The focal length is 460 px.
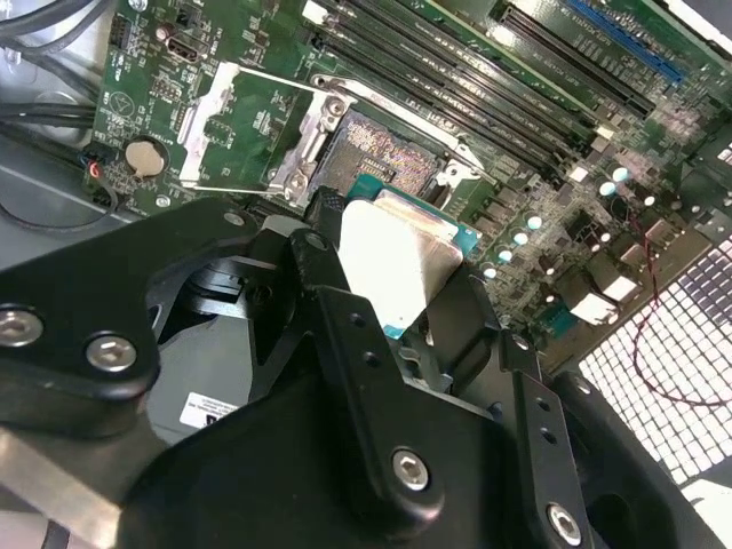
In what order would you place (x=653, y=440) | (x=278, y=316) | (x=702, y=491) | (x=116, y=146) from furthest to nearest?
(x=116, y=146)
(x=653, y=440)
(x=702, y=491)
(x=278, y=316)

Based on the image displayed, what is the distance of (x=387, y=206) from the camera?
13.7cm

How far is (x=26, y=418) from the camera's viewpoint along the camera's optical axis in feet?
0.18

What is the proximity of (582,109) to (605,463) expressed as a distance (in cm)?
16.6

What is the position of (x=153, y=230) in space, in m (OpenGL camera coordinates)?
(-0.040, 0.008, -0.086)

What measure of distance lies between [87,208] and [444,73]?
206mm

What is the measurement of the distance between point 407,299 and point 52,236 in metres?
0.19

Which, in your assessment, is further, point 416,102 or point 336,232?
point 416,102

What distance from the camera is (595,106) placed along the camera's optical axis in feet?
0.73

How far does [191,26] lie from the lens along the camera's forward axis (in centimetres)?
20.8

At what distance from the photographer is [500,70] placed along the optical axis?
8.35 inches

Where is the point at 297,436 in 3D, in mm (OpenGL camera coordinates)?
(-10, -24, -67)

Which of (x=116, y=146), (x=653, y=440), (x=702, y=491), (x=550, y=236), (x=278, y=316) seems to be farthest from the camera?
(x=550, y=236)

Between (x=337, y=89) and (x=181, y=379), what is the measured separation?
156 millimetres

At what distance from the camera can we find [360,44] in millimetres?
209

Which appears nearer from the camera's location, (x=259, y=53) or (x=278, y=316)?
(x=278, y=316)

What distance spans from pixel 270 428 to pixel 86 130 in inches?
10.22

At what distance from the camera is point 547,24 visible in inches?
8.01

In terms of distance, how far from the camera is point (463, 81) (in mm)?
217

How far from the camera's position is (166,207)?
26.5cm

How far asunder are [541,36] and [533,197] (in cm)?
8.4

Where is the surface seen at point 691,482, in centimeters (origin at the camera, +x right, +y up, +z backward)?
(13.7, -8.8, -18.7)

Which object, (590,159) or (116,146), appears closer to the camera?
(590,159)
